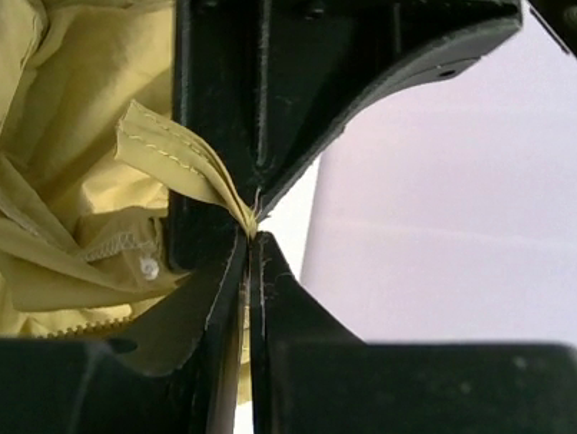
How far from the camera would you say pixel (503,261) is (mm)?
754 millimetres
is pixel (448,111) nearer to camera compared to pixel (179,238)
No
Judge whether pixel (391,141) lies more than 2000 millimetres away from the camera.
No
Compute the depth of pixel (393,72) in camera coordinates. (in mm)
154 millimetres
